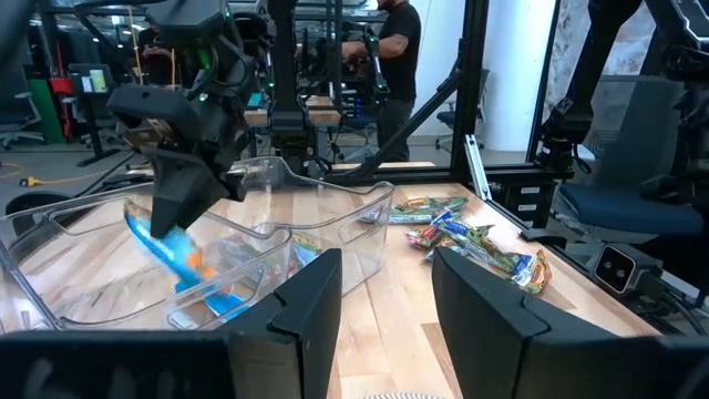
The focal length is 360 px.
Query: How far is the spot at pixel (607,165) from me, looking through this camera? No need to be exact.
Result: 186 centimeters
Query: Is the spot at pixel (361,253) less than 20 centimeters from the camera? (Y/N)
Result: N
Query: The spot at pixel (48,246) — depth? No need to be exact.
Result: 50 centimeters
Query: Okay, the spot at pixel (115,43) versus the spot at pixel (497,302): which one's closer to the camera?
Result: the spot at pixel (497,302)
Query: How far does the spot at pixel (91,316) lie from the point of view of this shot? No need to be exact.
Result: 37 centimeters
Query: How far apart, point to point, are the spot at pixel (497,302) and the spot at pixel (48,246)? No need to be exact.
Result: 64 centimeters
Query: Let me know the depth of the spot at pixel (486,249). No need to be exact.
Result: 47 centimeters
